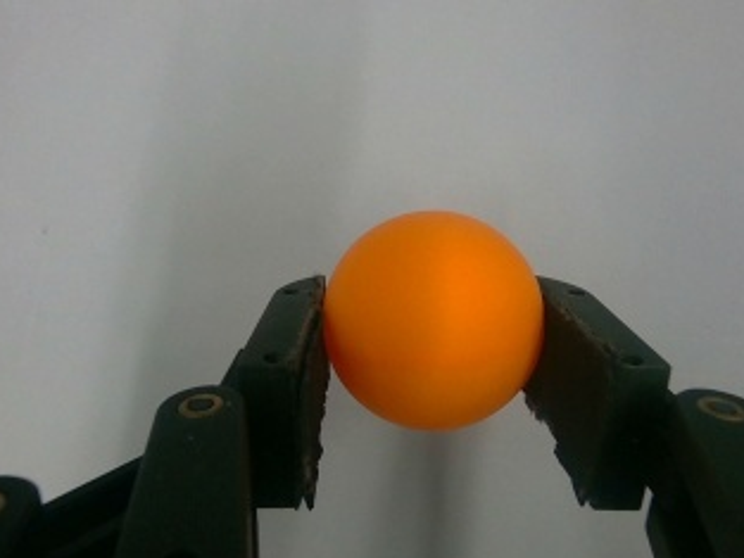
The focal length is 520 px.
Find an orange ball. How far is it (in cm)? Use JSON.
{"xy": [433, 302], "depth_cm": 7.4}
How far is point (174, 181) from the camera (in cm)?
17.3
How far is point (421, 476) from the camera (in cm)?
15.3
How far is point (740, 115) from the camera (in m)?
0.158
